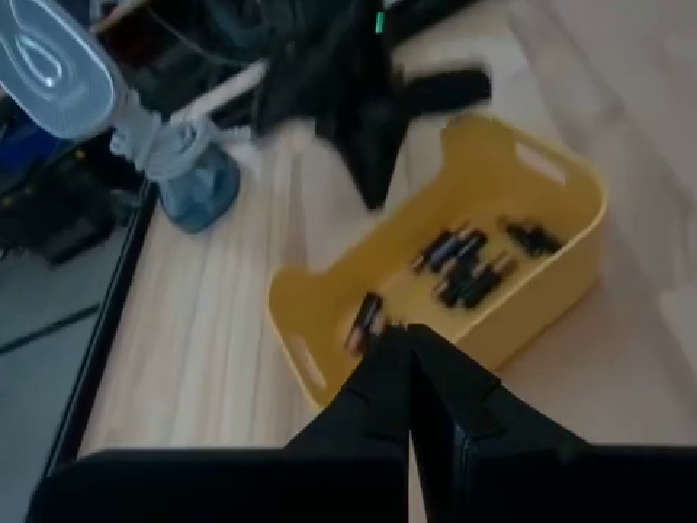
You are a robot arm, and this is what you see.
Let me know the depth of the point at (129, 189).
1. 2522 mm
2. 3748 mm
1
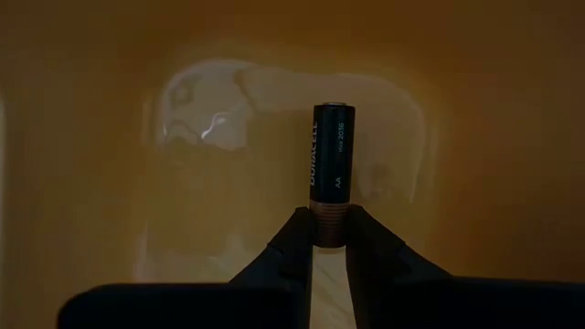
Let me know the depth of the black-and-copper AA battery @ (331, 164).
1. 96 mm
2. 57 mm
1
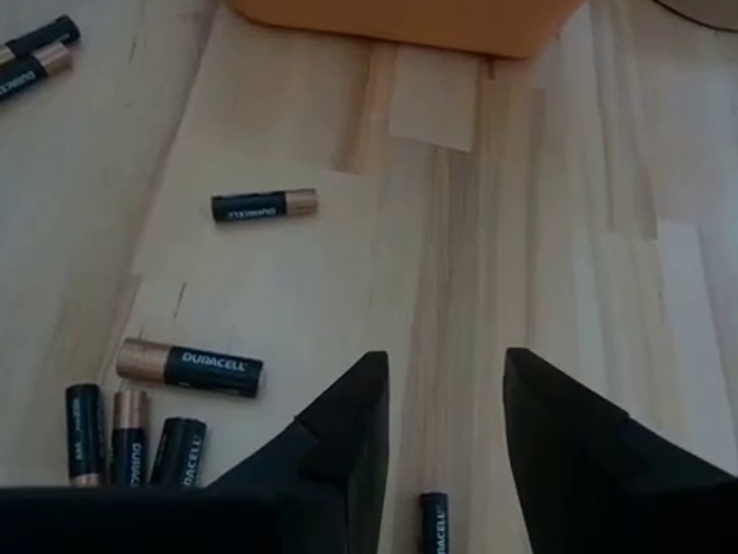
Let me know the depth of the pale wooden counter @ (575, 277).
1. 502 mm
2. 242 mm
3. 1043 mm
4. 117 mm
2
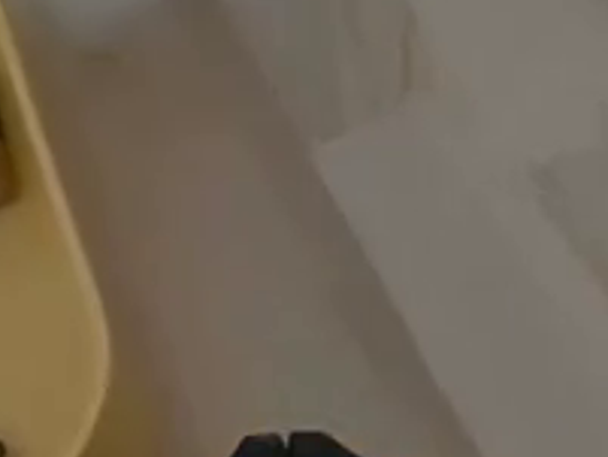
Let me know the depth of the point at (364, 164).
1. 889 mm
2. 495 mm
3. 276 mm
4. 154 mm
3
